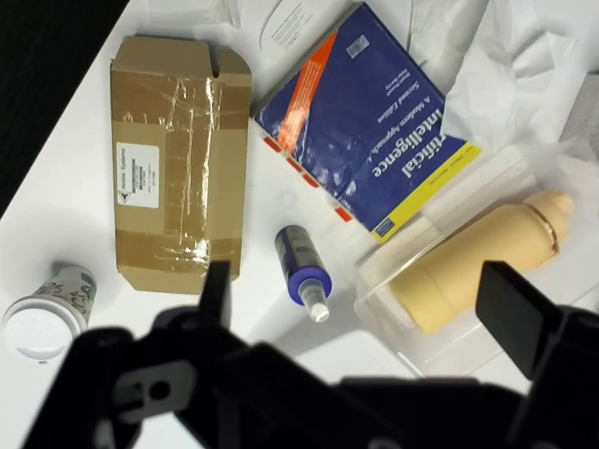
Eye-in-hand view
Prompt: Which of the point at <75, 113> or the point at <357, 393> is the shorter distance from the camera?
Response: The point at <357, 393>

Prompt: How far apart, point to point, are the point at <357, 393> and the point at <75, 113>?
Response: Around 55.4 centimetres

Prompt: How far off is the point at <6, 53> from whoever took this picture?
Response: Around 119.2 centimetres

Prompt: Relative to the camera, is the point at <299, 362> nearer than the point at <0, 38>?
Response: Yes

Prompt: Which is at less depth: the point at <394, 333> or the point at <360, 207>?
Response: The point at <360, 207>

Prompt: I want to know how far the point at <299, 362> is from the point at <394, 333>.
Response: Around 16.5 centimetres

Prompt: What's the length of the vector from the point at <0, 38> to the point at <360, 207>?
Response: Around 115.5 centimetres

